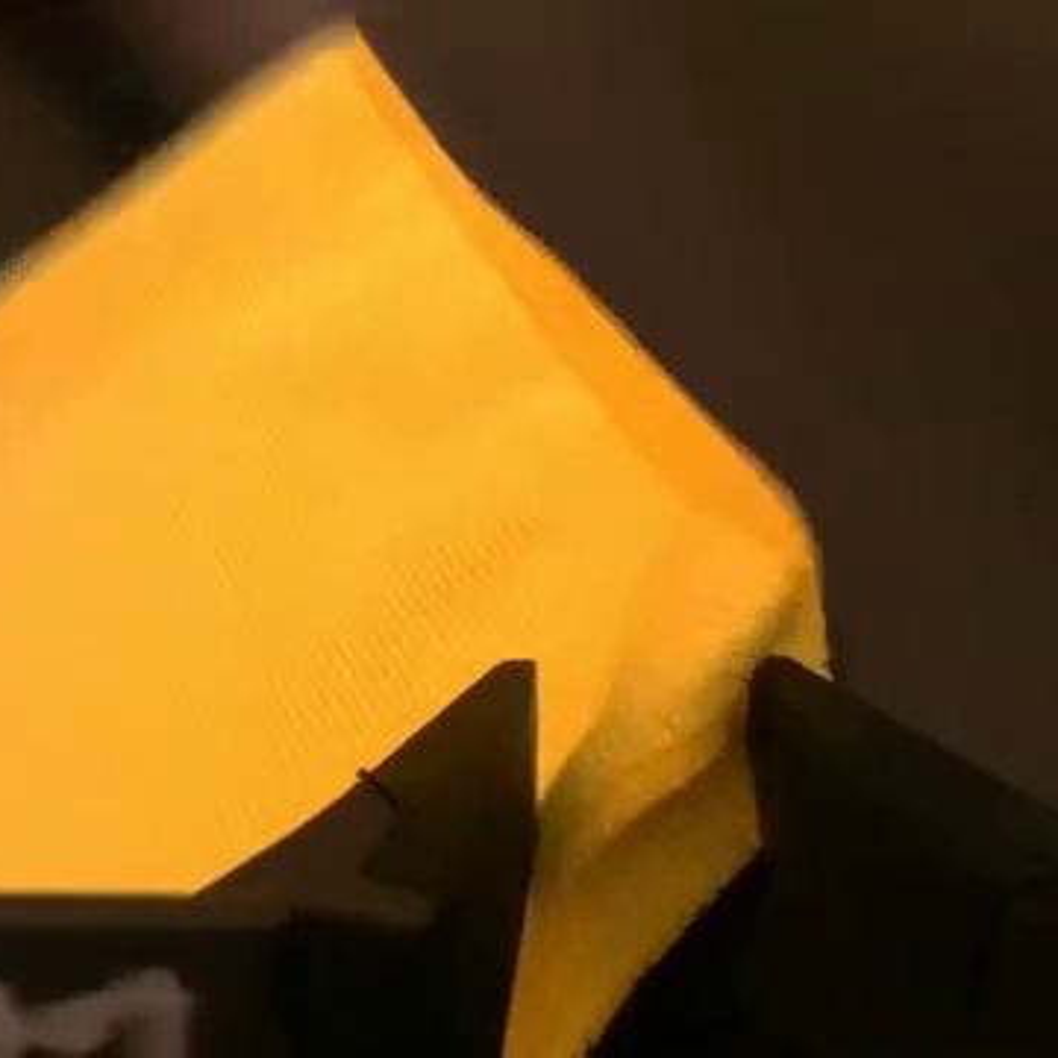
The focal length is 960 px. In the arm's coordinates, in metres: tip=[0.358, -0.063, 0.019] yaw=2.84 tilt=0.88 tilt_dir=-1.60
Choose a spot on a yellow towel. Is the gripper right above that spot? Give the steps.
Yellow towel: at (280, 468)
Spot straight below the gripper: (649, 709)
Offset right in the picture: about -0.068 m
Offset up in the picture: about 0.055 m
Picture right, in the arm's axes = (cos(yaw), sin(yaw)) = (cos(2.84), sin(2.84)) = (-0.955, 0.297)
Picture up, in the arm's axes = (-sin(yaw), cos(yaw)) = (-0.297, -0.955)
Move = offset right * picture right + offset up * picture up = -0.068 * (-0.955, 0.297) + 0.055 * (-0.297, -0.955) = (0.049, -0.073) m
Target = tip + move = (0.358, -0.063) + (0.049, -0.073) = (0.407, -0.136) m
Distance to move = sqrt(0.049^2 + (-0.073)^2) = 0.088 m
Lined up (within 0.02 m)? 0.088 >= 0.02, so no
